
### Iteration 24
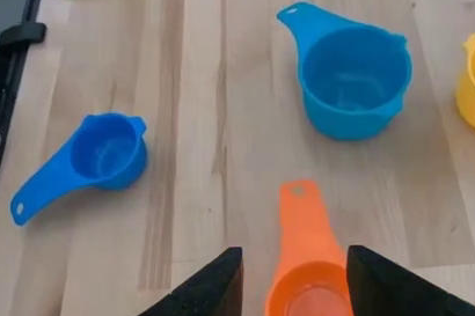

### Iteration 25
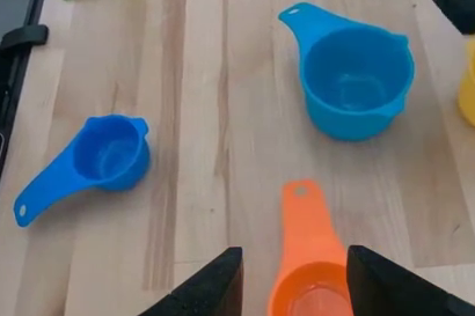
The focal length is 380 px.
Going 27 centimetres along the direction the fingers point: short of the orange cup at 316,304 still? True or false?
false
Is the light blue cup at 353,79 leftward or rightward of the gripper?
Aligning the TCP with the light blue cup at 353,79 requires a shift to the right.
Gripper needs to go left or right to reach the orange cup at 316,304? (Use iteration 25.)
Relative to the end effector, the orange cup at 316,304 falls on the right.
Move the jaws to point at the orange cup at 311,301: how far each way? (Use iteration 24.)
Pointing the fingers straight at the orange cup at 311,301 calls for a shift of 2.8 centimetres to the right and 10.9 centimetres down.
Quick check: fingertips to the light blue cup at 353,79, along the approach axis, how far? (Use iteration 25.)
Moving straight along its axis, the tool tip reaches the level of the light blue cup at 353,79 after 24.9 centimetres.
